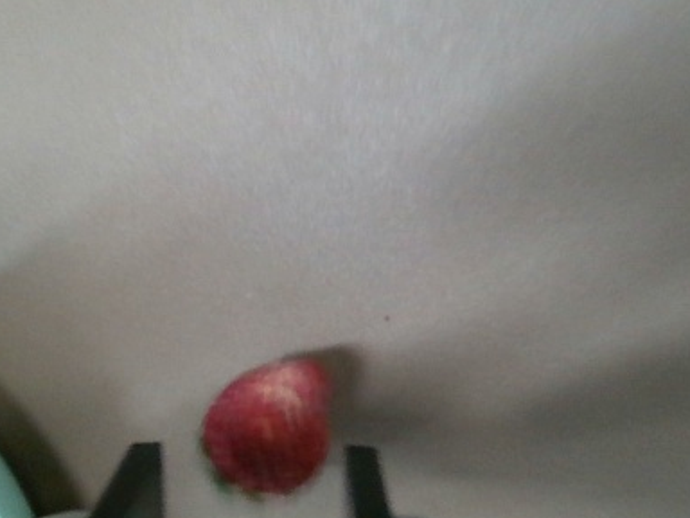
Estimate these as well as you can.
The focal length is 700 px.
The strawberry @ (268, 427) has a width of 2.5 cm.
